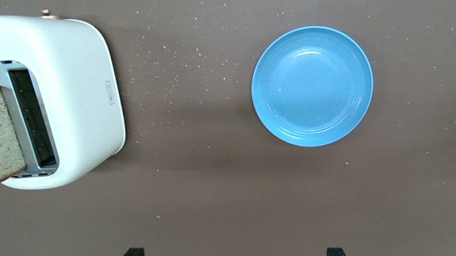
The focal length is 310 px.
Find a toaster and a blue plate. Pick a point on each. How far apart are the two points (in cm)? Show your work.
Toaster: at (59, 86), depth: about 37.6 cm
Blue plate: at (312, 81), depth: about 51.5 cm
Gap in the image plane: about 34.0 cm
Depth gap = 51.5 - 37.6 = 13.9 cm
Distance = sqrt(gap in the image plane^2 + depth gap^2) = sqrt(34.0^2 + 13.9^2) = 36.7 cm
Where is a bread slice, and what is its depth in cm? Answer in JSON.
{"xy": [13, 164], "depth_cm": 38.3}
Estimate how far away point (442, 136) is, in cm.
54.8
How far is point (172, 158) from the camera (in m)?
0.570
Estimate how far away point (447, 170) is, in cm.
56.7
